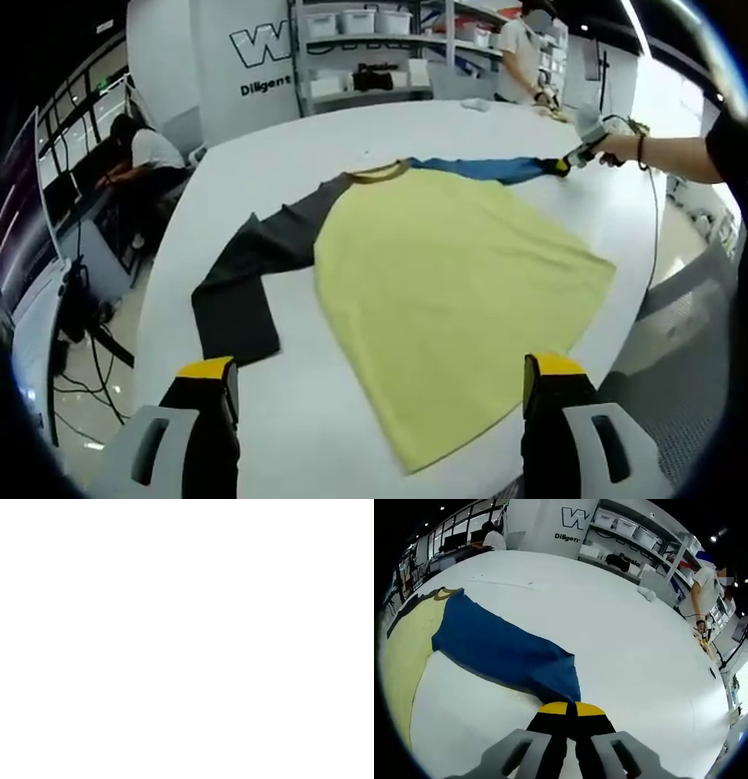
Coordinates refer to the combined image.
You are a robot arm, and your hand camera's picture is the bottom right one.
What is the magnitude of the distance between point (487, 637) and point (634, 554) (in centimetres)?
266.2

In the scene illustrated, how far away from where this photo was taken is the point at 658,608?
520mm

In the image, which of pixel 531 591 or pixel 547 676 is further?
pixel 531 591

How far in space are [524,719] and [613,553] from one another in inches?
101.70

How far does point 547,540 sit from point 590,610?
7.934 feet

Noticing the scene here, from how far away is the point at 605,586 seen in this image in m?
0.440

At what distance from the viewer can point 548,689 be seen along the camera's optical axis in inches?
4.59

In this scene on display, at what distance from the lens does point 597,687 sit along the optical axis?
0.511ft

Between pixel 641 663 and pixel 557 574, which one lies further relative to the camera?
pixel 557 574

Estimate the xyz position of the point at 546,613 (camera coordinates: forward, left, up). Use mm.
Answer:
(228, 42, 61)

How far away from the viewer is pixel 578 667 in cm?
16.9

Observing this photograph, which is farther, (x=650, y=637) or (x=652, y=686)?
(x=650, y=637)

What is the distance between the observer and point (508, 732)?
9.3cm

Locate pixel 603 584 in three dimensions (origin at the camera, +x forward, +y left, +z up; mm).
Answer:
(449, -145, 251)

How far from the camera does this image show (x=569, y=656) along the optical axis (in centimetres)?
16.8

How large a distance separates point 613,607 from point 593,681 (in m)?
0.242

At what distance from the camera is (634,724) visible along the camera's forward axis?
0.128m
